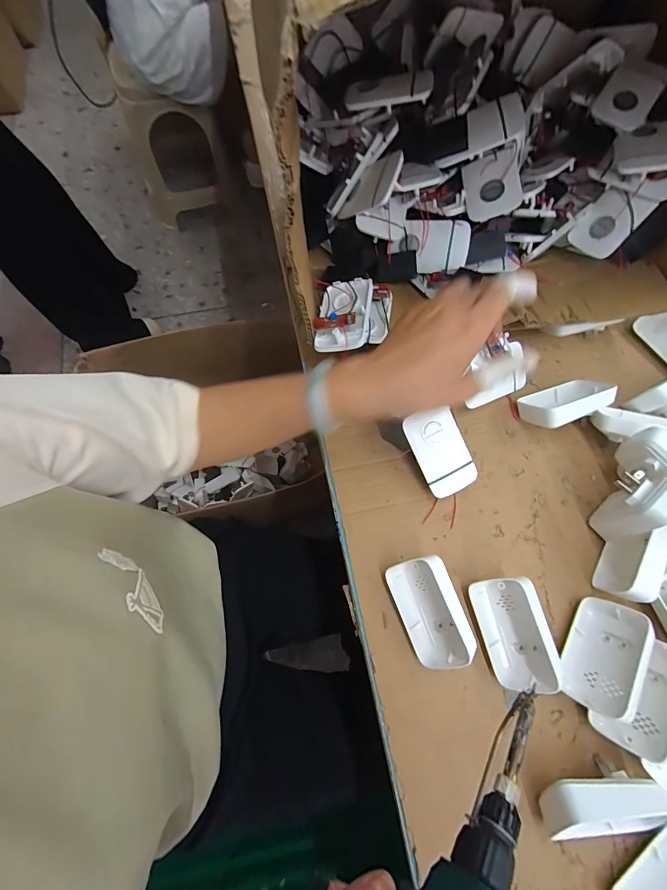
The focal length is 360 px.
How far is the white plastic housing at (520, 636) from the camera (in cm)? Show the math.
Edges: (498, 578), (537, 694)
Actual size ≈ 11.6 cm
Size in the image = √((537 - 498)² + (694 - 578)²) = 122 px
Distance from the camera = focal length · actual size / size in the image = 360 · 11.6 / 122 = 34.2 cm
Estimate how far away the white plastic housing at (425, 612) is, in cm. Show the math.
Edges: (410, 559), (454, 669)
Actual size ≈ 11.4 cm
Size in the image = √((454 - 410)² + (669 - 559)²) = 118 px
Distance from the camera = focal length · actual size / size in the image = 360 · 11.4 / 118 = 34.8 cm
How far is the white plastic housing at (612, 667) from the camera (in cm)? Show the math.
Edges: (622, 604), (592, 711)
Actual size ≈ 10.3 cm
Size in the image = √((622 - 592)² + (711 - 604)²) = 111 px
Distance from the camera = focal length · actual size / size in the image = 360 · 10.3 / 111 = 33.4 cm
